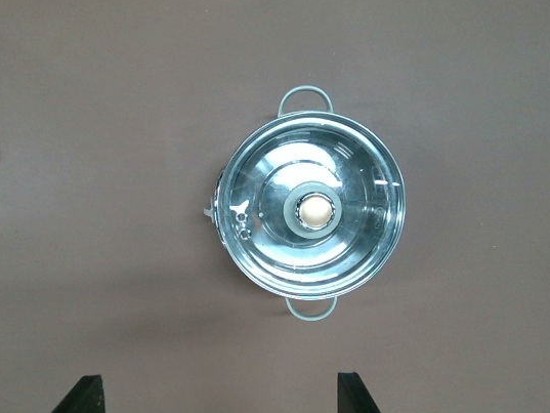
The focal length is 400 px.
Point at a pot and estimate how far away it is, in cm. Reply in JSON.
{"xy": [304, 211], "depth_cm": 45.7}
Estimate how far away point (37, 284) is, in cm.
67.2
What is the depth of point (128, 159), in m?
0.641
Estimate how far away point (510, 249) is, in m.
0.637
